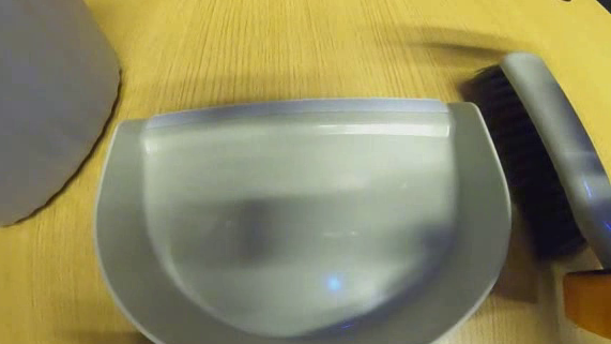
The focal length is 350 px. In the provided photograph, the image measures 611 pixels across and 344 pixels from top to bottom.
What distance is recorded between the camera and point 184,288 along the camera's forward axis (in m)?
0.14

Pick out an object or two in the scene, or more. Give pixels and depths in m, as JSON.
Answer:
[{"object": "dustpan", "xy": [300, 208], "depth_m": 0.153}]

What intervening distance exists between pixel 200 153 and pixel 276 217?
51 millimetres

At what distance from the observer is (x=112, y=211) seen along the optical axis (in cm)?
13.3

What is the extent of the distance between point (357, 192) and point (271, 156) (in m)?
0.04

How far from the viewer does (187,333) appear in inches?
4.46

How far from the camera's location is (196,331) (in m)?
0.12

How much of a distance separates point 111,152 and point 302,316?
0.12 m

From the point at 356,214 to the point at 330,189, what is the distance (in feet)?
0.06

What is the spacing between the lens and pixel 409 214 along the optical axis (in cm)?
15.1

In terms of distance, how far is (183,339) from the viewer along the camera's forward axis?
109mm

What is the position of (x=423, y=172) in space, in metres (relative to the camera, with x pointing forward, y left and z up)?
(0.157, -0.056, 0.001)

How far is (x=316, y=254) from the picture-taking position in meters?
0.15

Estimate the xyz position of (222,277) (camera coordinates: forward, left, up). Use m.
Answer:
(0.142, 0.038, -0.052)

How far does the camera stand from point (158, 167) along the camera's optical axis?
0.520 ft
